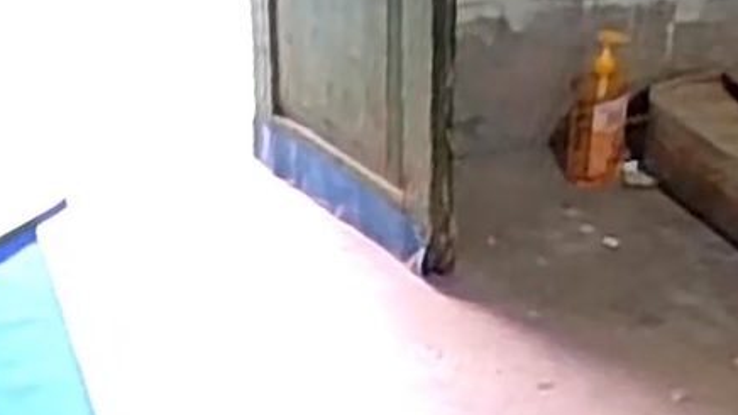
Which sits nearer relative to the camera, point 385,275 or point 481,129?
point 385,275

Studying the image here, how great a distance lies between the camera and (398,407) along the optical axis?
1.613 meters

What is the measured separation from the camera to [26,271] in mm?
704

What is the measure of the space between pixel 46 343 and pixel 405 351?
1059mm

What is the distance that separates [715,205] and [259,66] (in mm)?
790

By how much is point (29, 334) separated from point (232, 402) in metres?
1.469

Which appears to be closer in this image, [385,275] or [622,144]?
[385,275]

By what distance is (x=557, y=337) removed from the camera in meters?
1.741

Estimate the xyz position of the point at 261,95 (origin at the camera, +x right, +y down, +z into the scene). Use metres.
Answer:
(-0.183, -0.190, 2.254)

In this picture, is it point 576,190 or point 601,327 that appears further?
point 576,190

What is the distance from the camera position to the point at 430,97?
5.682ft

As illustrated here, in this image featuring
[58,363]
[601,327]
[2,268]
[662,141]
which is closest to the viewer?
[58,363]

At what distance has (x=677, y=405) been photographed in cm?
159.0

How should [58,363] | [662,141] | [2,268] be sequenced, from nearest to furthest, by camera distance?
1. [58,363]
2. [2,268]
3. [662,141]

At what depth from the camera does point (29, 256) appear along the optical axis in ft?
2.363

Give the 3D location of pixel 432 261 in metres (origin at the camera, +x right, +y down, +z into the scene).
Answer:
(0.090, 0.077, 1.840)

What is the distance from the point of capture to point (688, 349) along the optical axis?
168.8 cm

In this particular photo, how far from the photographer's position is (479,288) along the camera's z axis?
1850 millimetres

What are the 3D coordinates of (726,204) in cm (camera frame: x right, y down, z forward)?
(51.4, -0.5, 186.6)

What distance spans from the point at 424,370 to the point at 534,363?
0.145 metres

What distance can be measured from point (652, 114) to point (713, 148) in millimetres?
153

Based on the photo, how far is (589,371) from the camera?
1.643 meters

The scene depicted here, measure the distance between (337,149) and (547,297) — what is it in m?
0.399
